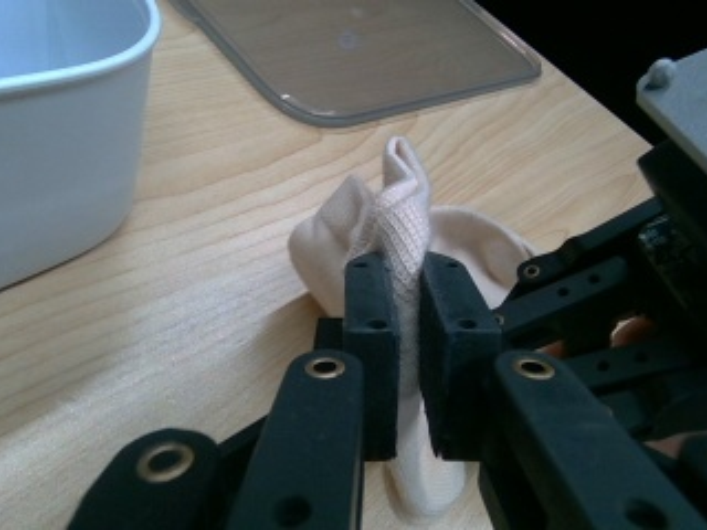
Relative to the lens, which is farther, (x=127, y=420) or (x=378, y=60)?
(x=378, y=60)

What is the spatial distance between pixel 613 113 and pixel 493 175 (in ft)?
0.85

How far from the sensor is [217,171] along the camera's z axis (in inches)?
8.33

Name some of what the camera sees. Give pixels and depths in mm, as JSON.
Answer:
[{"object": "sock", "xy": [405, 235], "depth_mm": 97}]

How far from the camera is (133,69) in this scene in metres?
0.12

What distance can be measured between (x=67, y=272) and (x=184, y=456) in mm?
130

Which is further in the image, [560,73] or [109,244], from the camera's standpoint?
[560,73]

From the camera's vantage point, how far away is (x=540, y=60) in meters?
0.46

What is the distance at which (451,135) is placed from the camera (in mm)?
311

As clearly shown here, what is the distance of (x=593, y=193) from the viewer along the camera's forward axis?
1.117 feet

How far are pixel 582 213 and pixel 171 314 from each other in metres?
0.27

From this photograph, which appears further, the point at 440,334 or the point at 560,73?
the point at 560,73

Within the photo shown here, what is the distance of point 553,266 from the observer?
0.16m

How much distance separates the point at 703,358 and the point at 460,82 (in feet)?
0.94

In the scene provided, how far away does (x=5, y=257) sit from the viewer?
0.440ft

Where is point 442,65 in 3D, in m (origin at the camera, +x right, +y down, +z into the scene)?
(0.069, -0.154, 0.366)

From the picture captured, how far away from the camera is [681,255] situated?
0.14 m

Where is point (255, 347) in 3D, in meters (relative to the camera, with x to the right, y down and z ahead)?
(-0.035, 0.029, 0.169)
